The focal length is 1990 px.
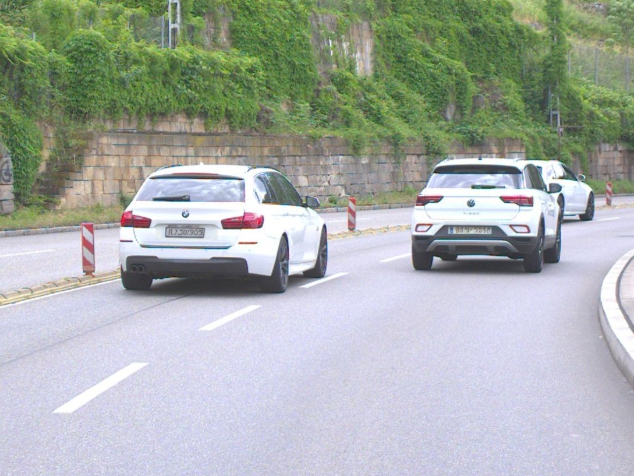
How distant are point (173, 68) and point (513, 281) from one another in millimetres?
23596

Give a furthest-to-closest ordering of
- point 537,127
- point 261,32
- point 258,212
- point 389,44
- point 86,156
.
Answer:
1. point 537,127
2. point 389,44
3. point 261,32
4. point 86,156
5. point 258,212

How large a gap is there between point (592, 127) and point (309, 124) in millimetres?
20442

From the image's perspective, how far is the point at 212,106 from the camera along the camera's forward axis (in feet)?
165

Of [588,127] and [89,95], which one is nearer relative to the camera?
[89,95]

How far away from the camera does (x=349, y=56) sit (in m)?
61.2

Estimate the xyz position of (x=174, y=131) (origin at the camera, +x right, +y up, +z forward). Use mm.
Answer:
(-3419, 2524, 47783)

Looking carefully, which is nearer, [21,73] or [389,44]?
[21,73]

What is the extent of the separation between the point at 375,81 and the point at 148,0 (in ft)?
32.7

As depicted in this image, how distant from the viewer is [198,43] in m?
50.2

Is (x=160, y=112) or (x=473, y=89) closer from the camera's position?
(x=160, y=112)

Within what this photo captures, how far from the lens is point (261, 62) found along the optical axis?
53094 millimetres

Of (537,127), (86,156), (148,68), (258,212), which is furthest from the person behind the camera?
(537,127)

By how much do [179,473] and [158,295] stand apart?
12.5 m

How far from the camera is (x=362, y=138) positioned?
193ft

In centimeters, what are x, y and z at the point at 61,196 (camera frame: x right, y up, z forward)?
(-543, 87, 4228)

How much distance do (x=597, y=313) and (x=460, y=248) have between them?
6.31 metres

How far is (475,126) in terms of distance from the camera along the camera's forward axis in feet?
217

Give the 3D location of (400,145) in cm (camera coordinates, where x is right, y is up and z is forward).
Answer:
(252, 278, 6068)

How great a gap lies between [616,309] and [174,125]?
28.3 metres

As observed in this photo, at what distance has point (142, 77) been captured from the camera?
46.5 metres

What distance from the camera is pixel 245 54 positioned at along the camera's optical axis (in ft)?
171

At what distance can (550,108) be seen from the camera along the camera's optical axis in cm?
7373
